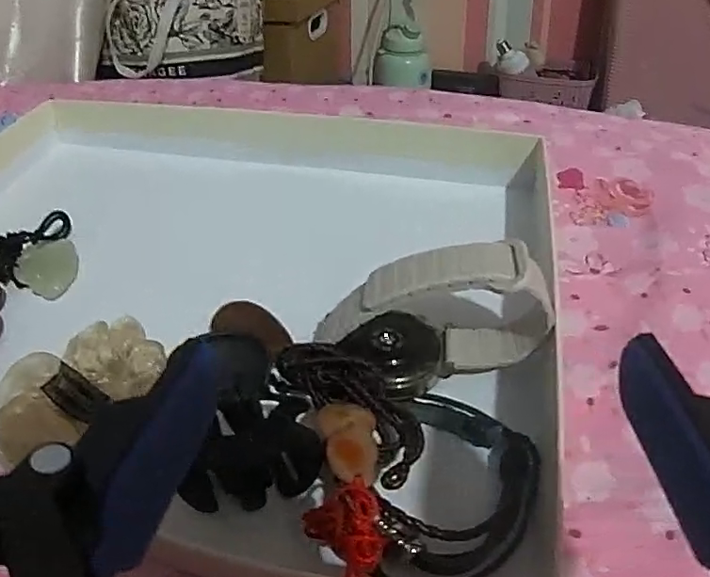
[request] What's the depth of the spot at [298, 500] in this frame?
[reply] Estimated at 17.7 cm.
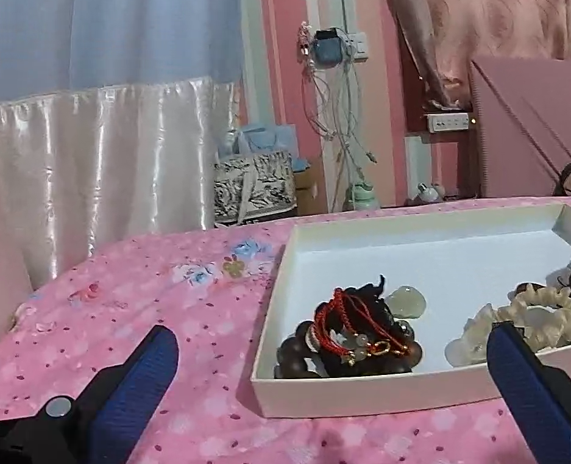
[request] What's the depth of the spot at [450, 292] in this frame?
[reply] Estimated at 29.7 cm.
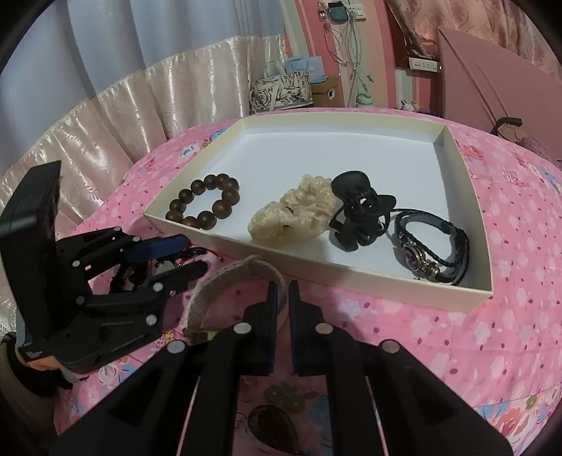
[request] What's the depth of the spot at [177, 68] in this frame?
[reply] Estimated at 42.9 cm.
